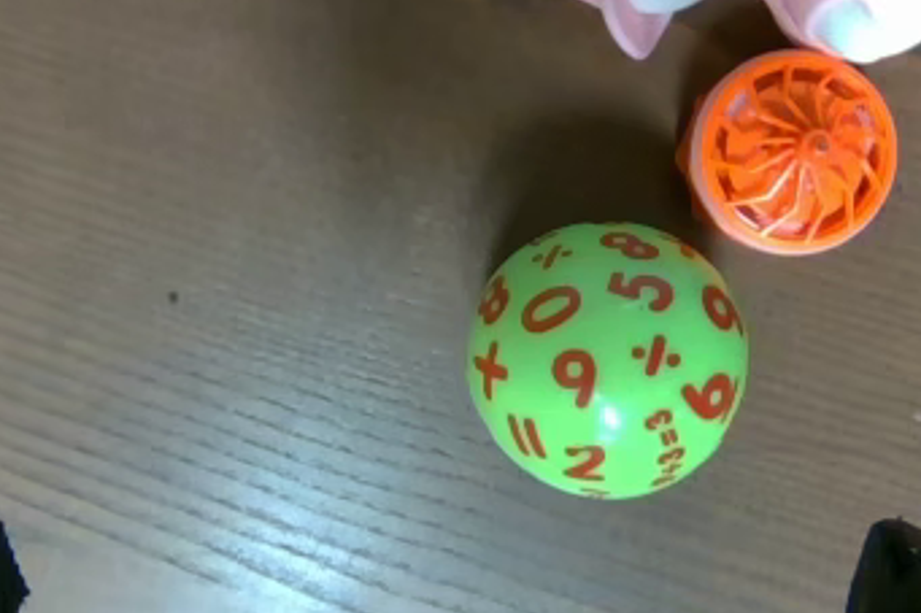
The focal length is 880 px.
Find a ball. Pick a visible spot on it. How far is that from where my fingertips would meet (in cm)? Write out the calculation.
Where the fingertips would meet: at (408, 568), depth: about 9.5 cm
Ball: at (611, 328), depth: about 18.3 cm
Forward = object depth - fingertip depth = 18.3 - 9.5 = 8.8 cm
Right of the fingertips: about 4.1 cm
Down from the fingertips: about -1.9 cm
Total distance = sqrt(forward^2 + right^2 + down^2) = sqrt(8.8^2 + 4.1^2 + (-1.9)^2) = 9.9 cm
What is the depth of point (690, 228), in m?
0.245
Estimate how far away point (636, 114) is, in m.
0.244
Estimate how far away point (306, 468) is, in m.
0.250
